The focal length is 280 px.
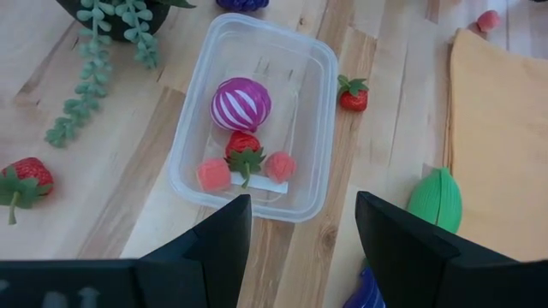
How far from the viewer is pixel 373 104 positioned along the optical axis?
0.329m

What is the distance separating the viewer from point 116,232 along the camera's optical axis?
0.724ft

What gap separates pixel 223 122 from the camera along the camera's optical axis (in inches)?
9.14

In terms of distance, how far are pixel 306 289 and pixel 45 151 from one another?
248 millimetres

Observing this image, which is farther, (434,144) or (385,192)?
(434,144)

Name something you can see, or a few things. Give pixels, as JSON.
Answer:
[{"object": "clear tupperware", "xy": [256, 120]}]

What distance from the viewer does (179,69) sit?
0.906 feet

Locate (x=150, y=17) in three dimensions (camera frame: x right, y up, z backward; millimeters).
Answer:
(-101, 111, -219)

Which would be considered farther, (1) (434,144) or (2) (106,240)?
(1) (434,144)

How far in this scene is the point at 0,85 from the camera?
0.229 metres

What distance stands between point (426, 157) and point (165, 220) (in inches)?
11.48

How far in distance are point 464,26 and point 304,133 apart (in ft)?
1.115

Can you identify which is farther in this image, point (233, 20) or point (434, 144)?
point (434, 144)

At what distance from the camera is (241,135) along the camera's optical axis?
0.244 m

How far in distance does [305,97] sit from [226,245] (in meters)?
0.247

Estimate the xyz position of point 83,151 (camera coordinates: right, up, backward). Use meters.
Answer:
(-0.163, 0.004, -0.231)

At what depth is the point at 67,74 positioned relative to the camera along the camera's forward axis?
0.807 feet

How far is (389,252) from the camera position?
80mm
